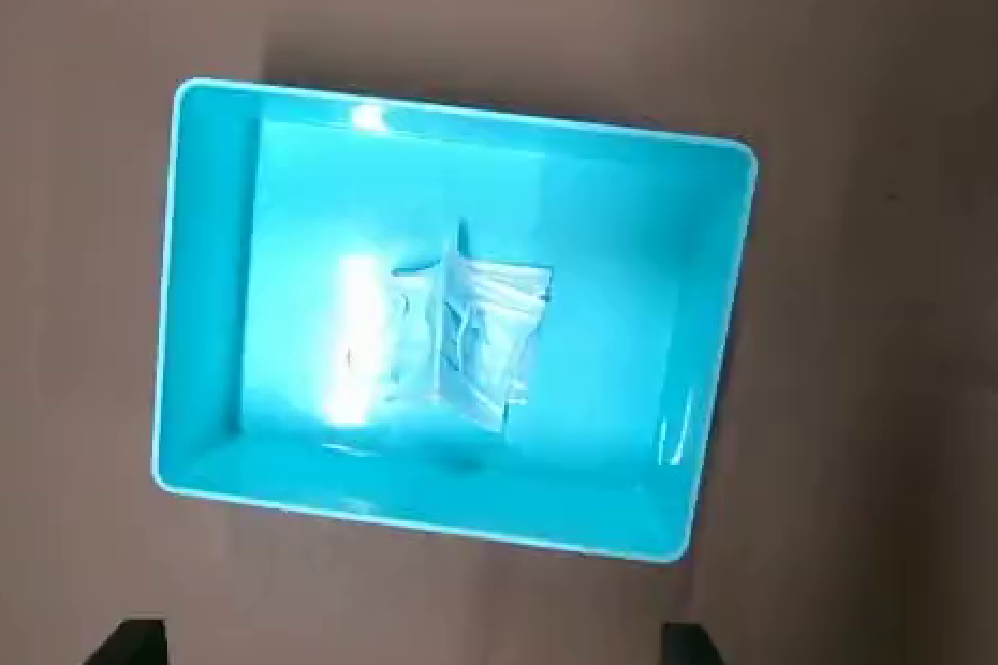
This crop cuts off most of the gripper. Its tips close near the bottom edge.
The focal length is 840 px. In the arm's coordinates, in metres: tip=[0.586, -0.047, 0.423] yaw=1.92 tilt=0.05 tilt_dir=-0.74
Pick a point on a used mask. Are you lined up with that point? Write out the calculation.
Used mask: pixel (468, 335)
Spot straight below the gripper: (489, 347)
Offset right in the image ~ -0.014 m
Offset up in the image ~ 0.008 m
Image right, in the arm's axes = (cos(yaw), sin(yaw)) = (cos(1.92), sin(1.92)) = (-0.342, 0.940)
Image up, in the arm's axes = (-sin(yaw), cos(yaw)) = (-0.940, -0.342)
Move = offset right * image right + offset up * image up = -0.014 * (-0.342, 0.940) + 0.008 * (-0.940, -0.342) = (-0.003, -0.016) m
Target = tip + move = (0.586, -0.047) + (-0.003, -0.016) = (0.583, -0.063) m
Length of the move = sqrt((-0.003)**2 + (-0.016)**2) = 0.016 m
Lined up (within 0.02 m)? 0.016 < 0.02, so yes
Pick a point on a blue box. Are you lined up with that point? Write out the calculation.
Blue box: pixel (698, 355)
Spot straight below the gripper: (489, 347)
Offset right in the image ~ 0.127 m
Offset up in the image ~ 0.004 m
Image right, in the arm's axes = (cos(yaw), sin(yaw)) = (cos(1.92), sin(1.92)) = (-0.342, 0.940)
Image up, in the arm's axes = (-sin(yaw), cos(yaw)) = (-0.940, -0.342)
Move = offset right * image right + offset up * image up = 0.127 * (-0.342, 0.940) + 0.004 * (-0.940, -0.342) = (-0.047, 0.118) m
Target = tip + move = (0.586, -0.047) + (-0.047, 0.118) = (0.539, 0.071) m
Length of the move = sqrt((-0.047)**2 + 0.118**2) = 0.127 m
Lined up (within 0.02 m)? 0.127 >= 0.02, so no
